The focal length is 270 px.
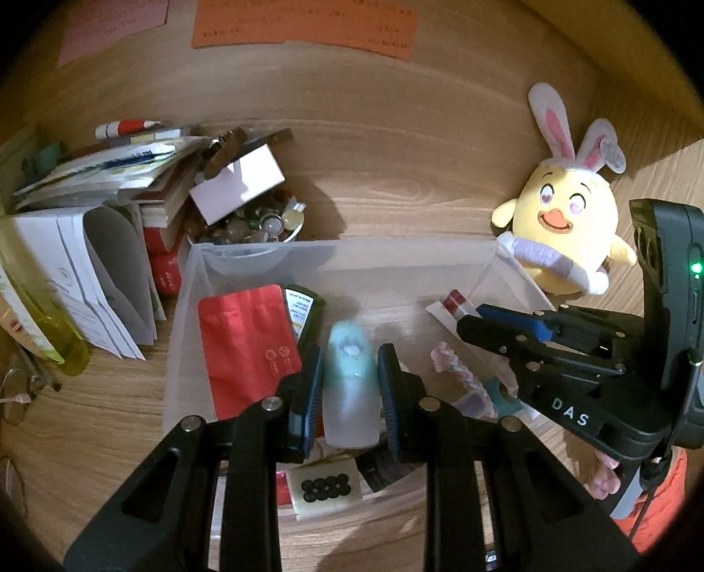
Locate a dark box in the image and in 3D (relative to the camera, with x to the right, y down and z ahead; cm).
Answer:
[304,313], at (-2.9, 1.7, 16.2)

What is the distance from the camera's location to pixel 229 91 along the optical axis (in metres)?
0.183

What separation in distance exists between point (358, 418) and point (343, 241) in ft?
0.376

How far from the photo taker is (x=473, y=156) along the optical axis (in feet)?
0.943

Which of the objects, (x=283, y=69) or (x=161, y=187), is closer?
(x=161, y=187)

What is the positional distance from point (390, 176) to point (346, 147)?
0.063m

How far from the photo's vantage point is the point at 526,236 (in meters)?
0.286

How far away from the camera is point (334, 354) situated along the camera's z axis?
0.397ft

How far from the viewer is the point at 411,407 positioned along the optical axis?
3.15 inches

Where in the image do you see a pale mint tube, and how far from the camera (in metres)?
(350, 383), 0.111 metres

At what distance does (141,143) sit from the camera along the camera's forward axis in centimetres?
12.8

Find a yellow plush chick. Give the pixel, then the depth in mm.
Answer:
(568, 220), 233 mm

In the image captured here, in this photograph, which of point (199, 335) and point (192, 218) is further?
point (192, 218)

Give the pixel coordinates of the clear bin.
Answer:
(335, 251)

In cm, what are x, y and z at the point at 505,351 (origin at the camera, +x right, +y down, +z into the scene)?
(8.6, 3.8, 13.1)

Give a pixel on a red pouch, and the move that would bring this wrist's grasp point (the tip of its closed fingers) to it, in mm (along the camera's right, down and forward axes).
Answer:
(247, 348), offset (-58, 1, 9)

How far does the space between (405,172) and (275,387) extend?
0.861 feet

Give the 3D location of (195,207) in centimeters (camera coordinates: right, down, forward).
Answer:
(-13.3, -6.5, 19.6)

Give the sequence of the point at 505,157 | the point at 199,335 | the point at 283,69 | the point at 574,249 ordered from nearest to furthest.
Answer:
the point at 199,335
the point at 283,69
the point at 574,249
the point at 505,157

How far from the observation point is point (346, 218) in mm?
314

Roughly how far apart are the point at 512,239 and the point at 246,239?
0.986 feet

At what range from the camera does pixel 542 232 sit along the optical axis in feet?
0.858
